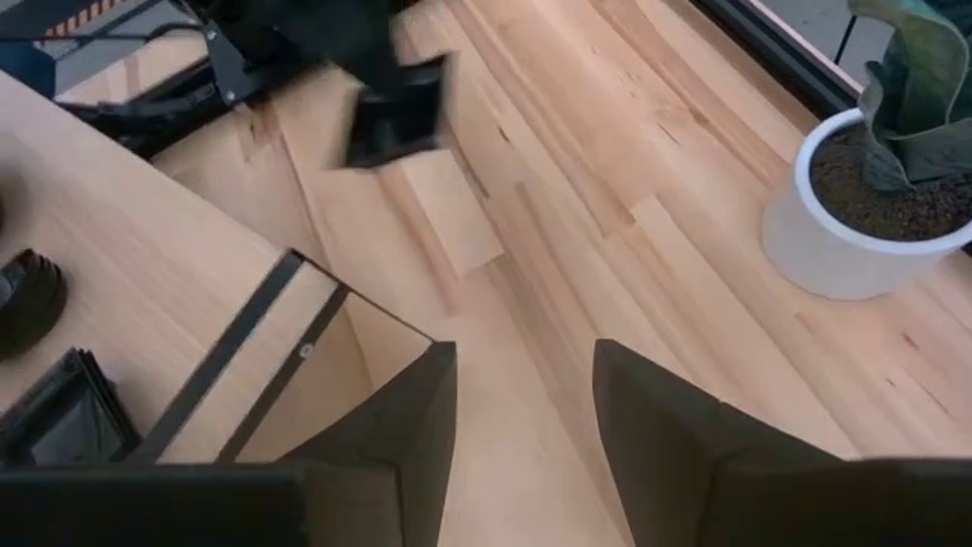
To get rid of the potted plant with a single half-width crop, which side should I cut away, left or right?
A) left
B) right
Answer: B
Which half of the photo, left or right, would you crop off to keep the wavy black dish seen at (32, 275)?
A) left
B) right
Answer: B
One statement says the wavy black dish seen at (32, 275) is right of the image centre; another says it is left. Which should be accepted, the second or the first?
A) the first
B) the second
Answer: B
